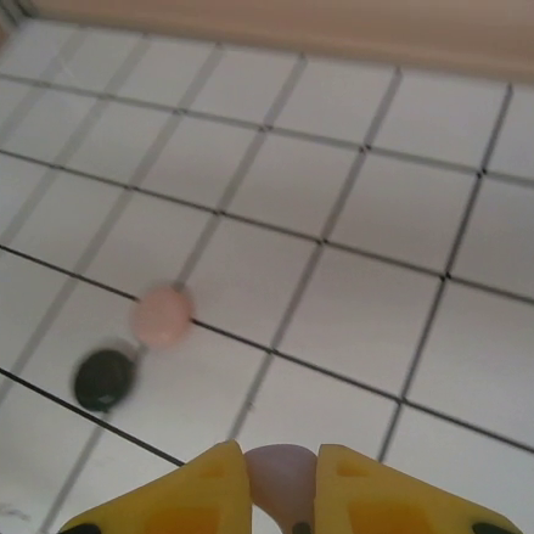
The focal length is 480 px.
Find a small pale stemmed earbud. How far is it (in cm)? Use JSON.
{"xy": [280, 472], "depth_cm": 8.7}
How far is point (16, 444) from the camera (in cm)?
37.4
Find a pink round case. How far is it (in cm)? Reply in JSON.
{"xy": [163, 314], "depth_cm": 37.3}
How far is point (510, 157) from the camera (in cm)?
39.0
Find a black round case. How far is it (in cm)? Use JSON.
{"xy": [106, 378], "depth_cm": 36.1}
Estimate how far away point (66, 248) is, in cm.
44.8
